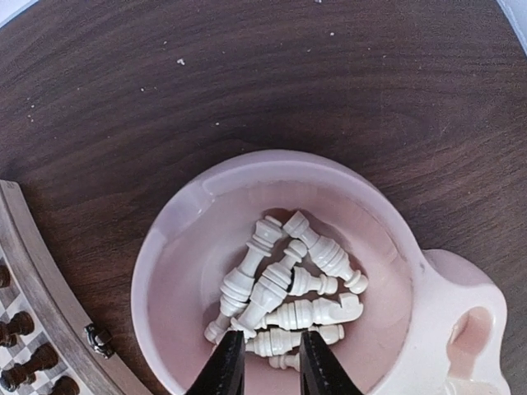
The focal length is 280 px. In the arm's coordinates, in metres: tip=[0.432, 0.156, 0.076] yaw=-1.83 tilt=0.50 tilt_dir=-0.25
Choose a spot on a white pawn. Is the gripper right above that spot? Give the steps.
White pawn: pixel (328, 255)
Where the gripper would land: (272, 306)
Error right in the picture ≈ 0.030 m
Error up in the picture ≈ 0.027 m
Picture right, in the arm's axes = (cos(yaw), sin(yaw)) = (cos(-1.83), sin(-1.83)) = (-0.256, -0.967)
Picture up, in the arm's axes = (-sin(yaw), cos(yaw)) = (0.967, -0.256)
Move = error right × picture right + error up × picture up = 0.030 × (-0.256, -0.967) + 0.027 × (0.967, -0.256) = (0.018, -0.036) m
Target = tip + move = (0.432, 0.156) + (0.018, -0.036) = (0.450, 0.120) m
Length of the move = √(0.018² + (-0.036)²) = 0.040 m
Lined up (within 0.02 m)? 0.040 ≥ 0.02, so no
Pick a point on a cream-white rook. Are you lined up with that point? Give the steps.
Cream-white rook: pixel (269, 291)
Where the gripper would land: (272, 306)
Error right in the picture ≈ -0.002 m
Error up in the picture ≈ 0.008 m
Picture right, in the arm's axes = (cos(yaw), sin(yaw)) = (cos(-1.83), sin(-1.83)) = (-0.256, -0.967)
Picture up, in the arm's axes = (-sin(yaw), cos(yaw)) = (0.967, -0.256)
Move = error right × picture right + error up × picture up = -0.002 × (-0.256, -0.967) + 0.008 × (0.967, -0.256) = (0.008, 0.000) m
Target = tip + move = (0.432, 0.156) + (0.008, 0.000) = (0.440, 0.156) m
Length of the move = √(0.008² + 0.000²) = 0.008 m
Lined up (within 0.02 m)? 0.008 < 0.02, so yes
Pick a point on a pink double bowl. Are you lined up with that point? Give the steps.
Pink double bowl: pixel (426, 335)
Where the gripper would land: (272, 306)
Error right in the picture ≈ 0.074 m
Error up in the picture ≈ -0.014 m
Picture right, in the arm's axes = (cos(yaw), sin(yaw)) = (cos(-1.83), sin(-1.83)) = (-0.256, -0.967)
Picture up, in the arm's axes = (-sin(yaw), cos(yaw)) = (0.967, -0.256)
Move = error right × picture right + error up × picture up = 0.074 × (-0.256, -0.967) + (-0.014) × (0.967, -0.256) = (-0.032, -0.068) m
Target = tip + move = (0.432, 0.156) + (-0.032, -0.068) = (0.400, 0.088) m
Length of the move = √((-0.032)² + (-0.068)²) = 0.075 m
Lined up (within 0.02 m)? 0.075 ≥ 0.02, so no
